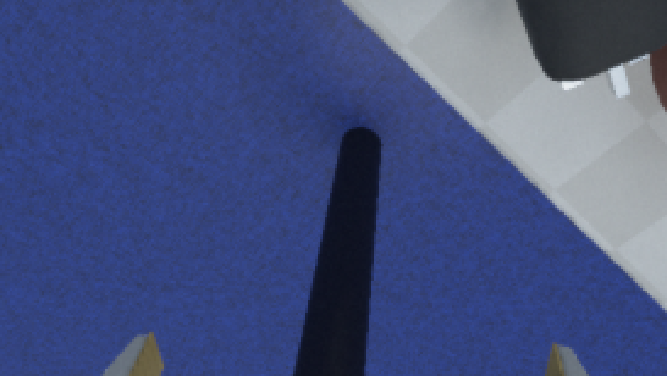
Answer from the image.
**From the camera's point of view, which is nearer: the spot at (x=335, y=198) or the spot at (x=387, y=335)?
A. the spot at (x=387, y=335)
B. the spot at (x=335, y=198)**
B

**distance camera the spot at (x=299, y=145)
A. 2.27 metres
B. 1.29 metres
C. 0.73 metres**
B

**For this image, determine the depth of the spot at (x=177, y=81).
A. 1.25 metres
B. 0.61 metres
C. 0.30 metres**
A

